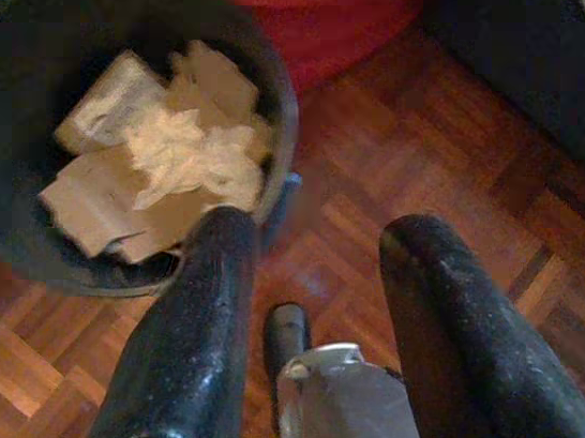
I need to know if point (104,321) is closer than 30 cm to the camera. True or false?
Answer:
False
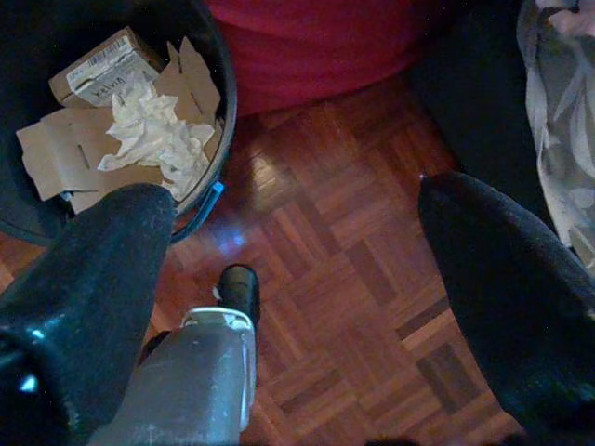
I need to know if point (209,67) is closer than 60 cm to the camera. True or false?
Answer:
True
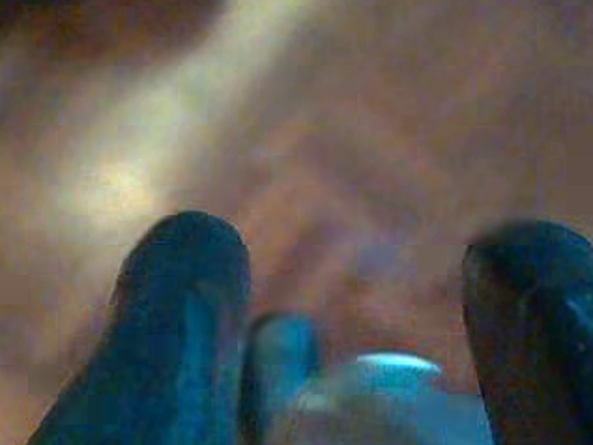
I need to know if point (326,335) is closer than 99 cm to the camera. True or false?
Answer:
True
